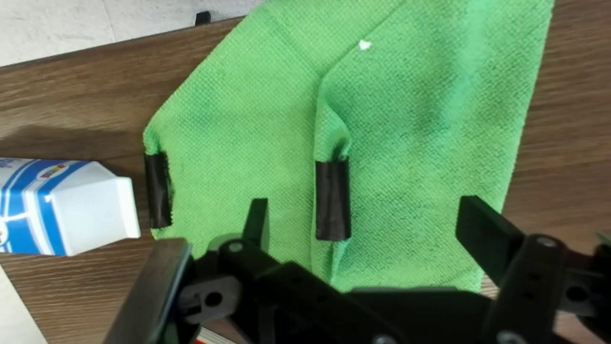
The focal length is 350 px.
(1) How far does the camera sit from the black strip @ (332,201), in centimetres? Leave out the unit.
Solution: 20.1
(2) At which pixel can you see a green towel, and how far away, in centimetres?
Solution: (419,144), 20.1 centimetres
